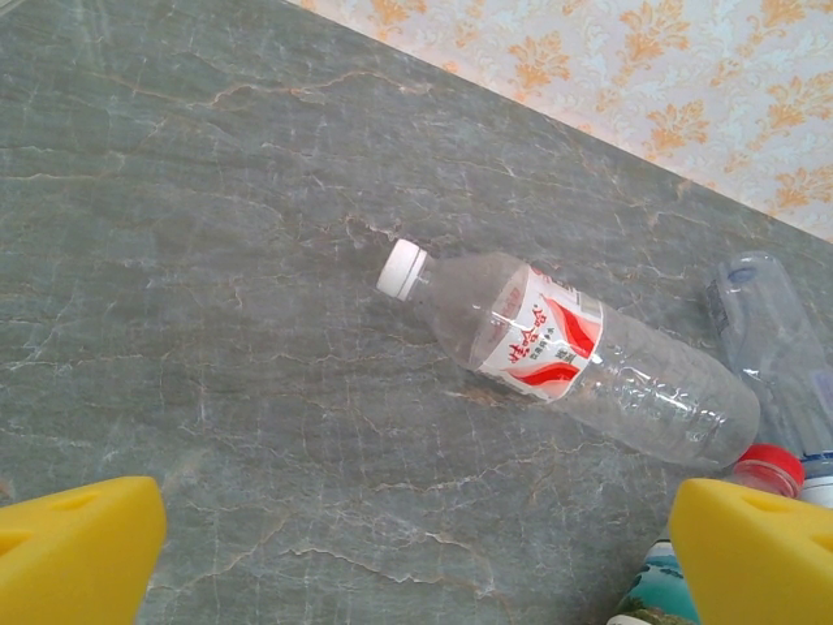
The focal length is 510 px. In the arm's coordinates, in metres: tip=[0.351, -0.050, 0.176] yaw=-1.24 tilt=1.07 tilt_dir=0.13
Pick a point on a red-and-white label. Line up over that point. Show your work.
Red-and-white label: at (548, 345)
Spot straight below the gripper: (293, 587)
Gap right in the picture ≈ 0.110 m
Gap up in the picture ≈ 0.110 m
Picture right, in the arm's axes = (cos(yaw), sin(yaw)) = (cos(-1.24), sin(-1.24)) = (0.325, -0.946)
Picture up, in the arm's axes = (-sin(yaw), cos(yaw)) = (0.946, 0.325)
Move = gap right × picture right + gap up × picture up = 0.110 × (0.325, -0.946) + 0.110 × (0.946, 0.325) = (0.140, -0.068) m
New position = tip + move = (0.351, -0.050) + (0.140, -0.068) = (0.491, -0.118) m
Distance to move = √(0.140² + (-0.068)²) = 0.156 m
Lined up before the move (within 0.02 m)? 0.156 ≥ 0.02, so no
